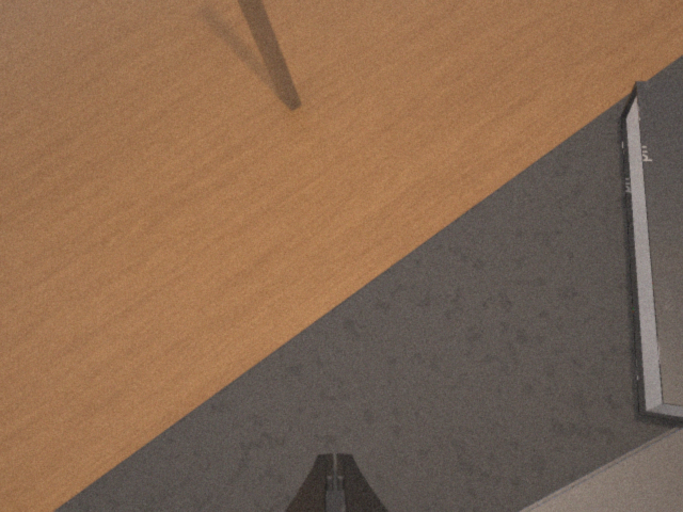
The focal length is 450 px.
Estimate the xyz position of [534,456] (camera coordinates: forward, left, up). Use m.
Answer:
(0.156, -0.066, -0.069)

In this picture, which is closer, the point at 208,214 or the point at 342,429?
the point at 342,429

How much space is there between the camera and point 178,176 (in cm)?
161.0

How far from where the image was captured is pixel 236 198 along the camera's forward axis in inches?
59.13

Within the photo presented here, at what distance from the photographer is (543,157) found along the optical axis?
0.212 meters

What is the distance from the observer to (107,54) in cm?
208.6

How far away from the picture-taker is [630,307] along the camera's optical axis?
17.2cm

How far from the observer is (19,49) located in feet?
7.497

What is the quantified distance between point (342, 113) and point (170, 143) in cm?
66.0

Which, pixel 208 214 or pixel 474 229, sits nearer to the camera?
pixel 474 229

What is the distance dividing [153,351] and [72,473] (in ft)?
1.158

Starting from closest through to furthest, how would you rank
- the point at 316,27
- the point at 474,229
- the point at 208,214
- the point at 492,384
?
the point at 492,384, the point at 474,229, the point at 208,214, the point at 316,27

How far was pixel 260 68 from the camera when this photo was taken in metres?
1.797

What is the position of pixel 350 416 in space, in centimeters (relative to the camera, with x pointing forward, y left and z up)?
(17.5, -0.4, -6.2)

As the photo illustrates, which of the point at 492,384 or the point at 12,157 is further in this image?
the point at 12,157

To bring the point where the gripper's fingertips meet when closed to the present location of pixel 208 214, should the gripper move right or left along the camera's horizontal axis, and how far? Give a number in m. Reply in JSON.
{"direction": "left", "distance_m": 0.435}

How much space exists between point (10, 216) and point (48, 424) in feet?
2.869

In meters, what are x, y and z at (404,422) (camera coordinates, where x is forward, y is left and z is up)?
(0.170, -0.024, -0.063)

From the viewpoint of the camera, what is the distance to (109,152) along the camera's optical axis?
1756mm

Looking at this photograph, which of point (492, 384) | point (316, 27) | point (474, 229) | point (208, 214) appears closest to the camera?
point (492, 384)

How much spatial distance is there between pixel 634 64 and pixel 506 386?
64.38 inches

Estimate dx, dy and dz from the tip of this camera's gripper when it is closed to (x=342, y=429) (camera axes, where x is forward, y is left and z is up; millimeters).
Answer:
(30, -2, -2)

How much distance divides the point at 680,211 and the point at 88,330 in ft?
5.018

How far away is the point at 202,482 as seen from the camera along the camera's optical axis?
0.576 feet

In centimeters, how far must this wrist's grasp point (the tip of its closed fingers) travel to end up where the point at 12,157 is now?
225.0

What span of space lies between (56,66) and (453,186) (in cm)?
197.2
